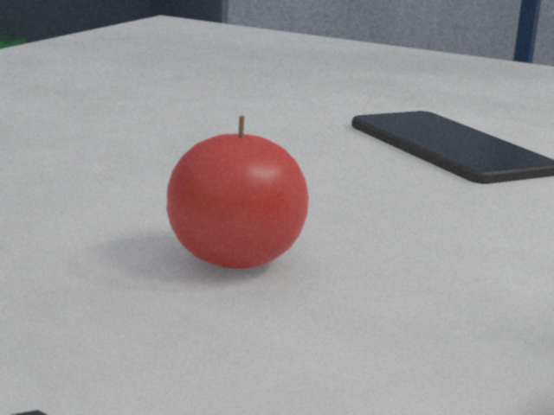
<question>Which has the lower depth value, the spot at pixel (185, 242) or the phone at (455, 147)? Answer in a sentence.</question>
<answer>In the depth comparison of the spot at pixel (185, 242) and the phone at (455, 147), the closer one is the spot at pixel (185, 242).</answer>
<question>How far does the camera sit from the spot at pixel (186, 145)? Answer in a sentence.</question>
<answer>Seen from the camera, the spot at pixel (186, 145) lies at a depth of 683 millimetres.</answer>
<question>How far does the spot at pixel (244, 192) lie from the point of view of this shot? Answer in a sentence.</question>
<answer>The spot at pixel (244, 192) lies at roughly 448 millimetres from the camera.</answer>
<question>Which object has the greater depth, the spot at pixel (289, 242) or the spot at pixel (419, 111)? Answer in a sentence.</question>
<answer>Comparing the spot at pixel (419, 111) and the spot at pixel (289, 242), the more distant object is the spot at pixel (419, 111).</answer>
